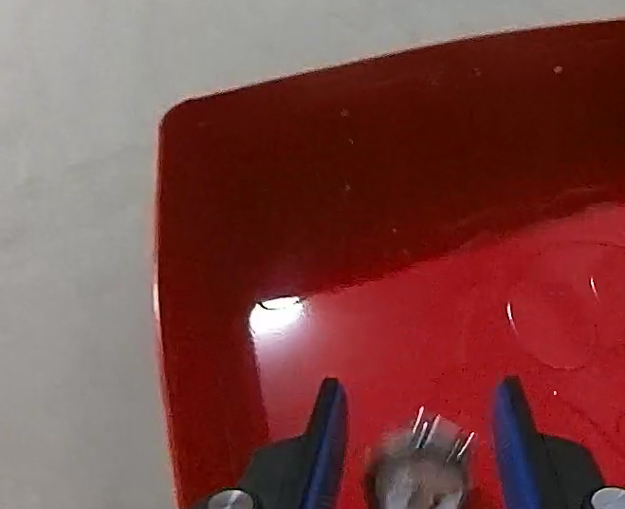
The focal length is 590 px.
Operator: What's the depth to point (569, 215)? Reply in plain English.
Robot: Measured from the camera, point (569, 215) is 24.1 cm away.
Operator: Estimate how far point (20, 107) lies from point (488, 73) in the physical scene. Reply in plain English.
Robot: The segment joining point (488, 73) and point (20, 107) has a length of 31.9 cm.
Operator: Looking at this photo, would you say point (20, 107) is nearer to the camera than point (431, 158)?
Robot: no
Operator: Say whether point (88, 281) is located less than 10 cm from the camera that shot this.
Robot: no
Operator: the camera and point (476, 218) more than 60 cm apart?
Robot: no
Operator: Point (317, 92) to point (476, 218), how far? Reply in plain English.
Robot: The real-world distance between point (317, 92) and point (476, 218) is approximately 8.8 cm.
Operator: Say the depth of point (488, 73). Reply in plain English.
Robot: Point (488, 73) lies at roughly 23.5 cm from the camera.
